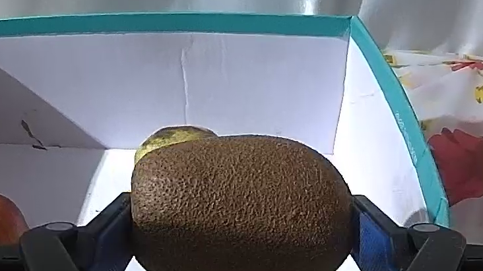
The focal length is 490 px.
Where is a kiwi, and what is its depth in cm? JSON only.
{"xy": [232, 213], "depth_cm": 11.4}
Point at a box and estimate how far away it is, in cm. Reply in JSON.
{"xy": [37, 109], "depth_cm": 33.0}
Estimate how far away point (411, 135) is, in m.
0.20
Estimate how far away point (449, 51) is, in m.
0.44
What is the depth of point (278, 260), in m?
0.11
